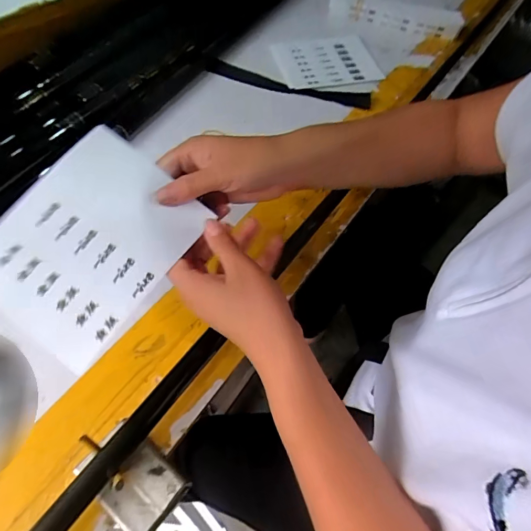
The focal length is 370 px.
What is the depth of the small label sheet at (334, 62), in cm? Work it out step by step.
Endpoints: (278, 68), (372, 58)
Real span ≈ 16.3 cm
Span in pixels = √((372 − 278)² + (68 − 58)²) = 95 px
Depth = focal length × real span ÷ span in pixels = 370 × 16.3 ÷ 95 = 63.5 cm
